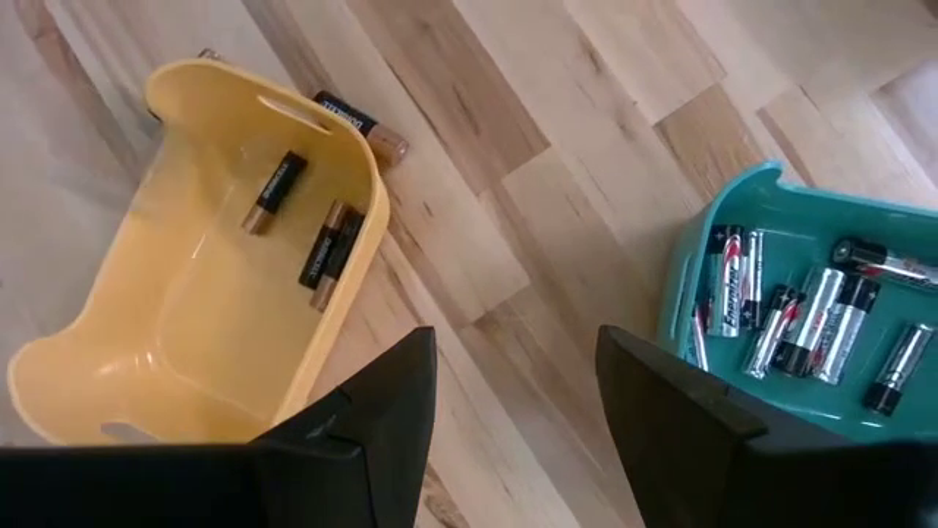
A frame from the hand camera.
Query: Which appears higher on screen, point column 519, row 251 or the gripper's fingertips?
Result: Point column 519, row 251
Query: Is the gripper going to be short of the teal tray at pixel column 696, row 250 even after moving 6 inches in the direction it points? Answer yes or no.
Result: No
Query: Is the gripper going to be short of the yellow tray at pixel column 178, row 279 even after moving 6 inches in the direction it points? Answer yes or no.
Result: No
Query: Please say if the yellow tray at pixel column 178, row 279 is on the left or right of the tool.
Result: Left
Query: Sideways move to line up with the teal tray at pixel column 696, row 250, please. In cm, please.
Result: 6.8 centimeters right
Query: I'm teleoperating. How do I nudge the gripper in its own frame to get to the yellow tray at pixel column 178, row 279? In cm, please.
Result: 15.9 centimeters left, 3.2 centimeters down, 12.0 centimeters forward
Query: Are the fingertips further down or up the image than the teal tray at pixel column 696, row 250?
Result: Down
